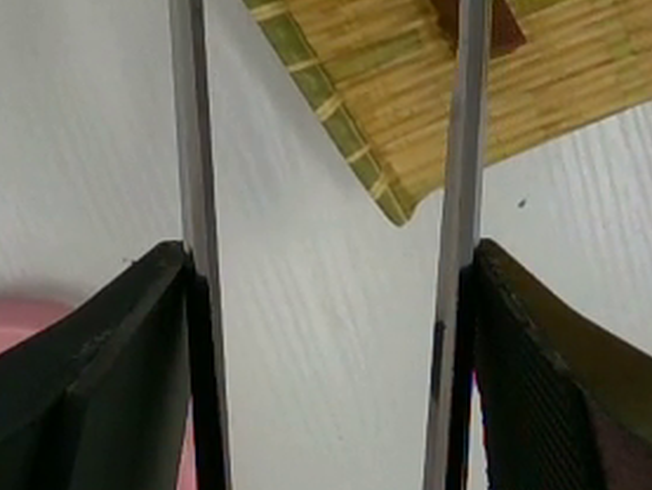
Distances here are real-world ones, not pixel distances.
The distance from the point at (154, 130) to the point at (599, 109) is 0.14 m.
The depth of the point at (533, 147) is 0.28 m.
The real-world distance between the point at (52, 465) and the point at (307, 279) is approximately 0.23 m.
The point at (52, 465) is at a depth of 0.08 m.
Looking through the camera, the point at (307, 279) is about 0.31 m away.
